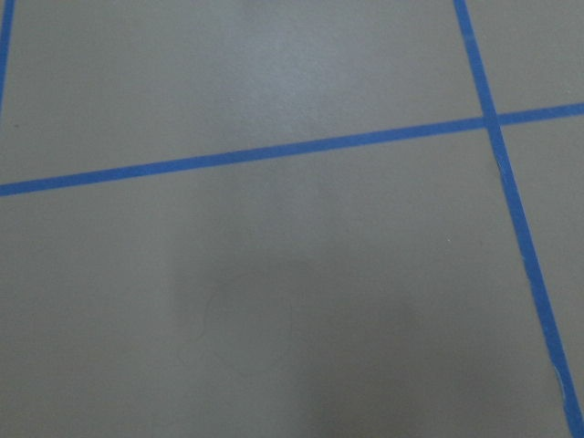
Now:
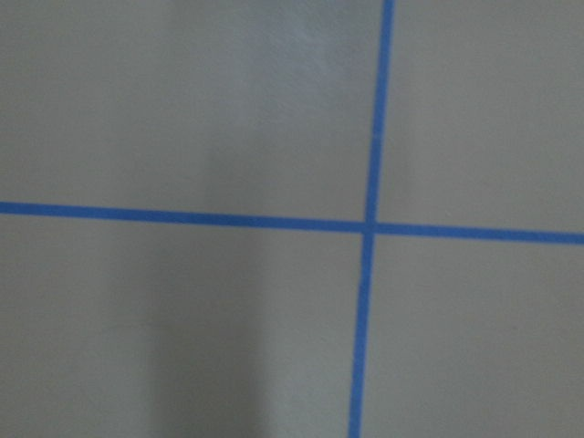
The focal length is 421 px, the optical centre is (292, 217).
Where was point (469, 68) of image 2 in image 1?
out of view
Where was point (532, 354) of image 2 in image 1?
out of view
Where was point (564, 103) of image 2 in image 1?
out of view
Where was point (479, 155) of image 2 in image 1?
out of view
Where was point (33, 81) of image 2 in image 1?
[244, 35]
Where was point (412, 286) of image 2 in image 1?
out of view
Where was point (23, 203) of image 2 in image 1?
[248, 150]
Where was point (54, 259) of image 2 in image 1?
[290, 205]
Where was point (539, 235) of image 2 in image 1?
out of view
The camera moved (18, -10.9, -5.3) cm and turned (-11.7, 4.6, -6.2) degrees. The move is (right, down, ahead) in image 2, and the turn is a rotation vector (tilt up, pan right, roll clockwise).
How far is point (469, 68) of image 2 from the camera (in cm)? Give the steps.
Same point in image 1: out of view, so can't triangulate
Depth ≈ 38.4 cm
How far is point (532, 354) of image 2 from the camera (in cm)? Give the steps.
Same point in image 1: out of view, so can't triangulate
Depth ≈ 36.8 cm
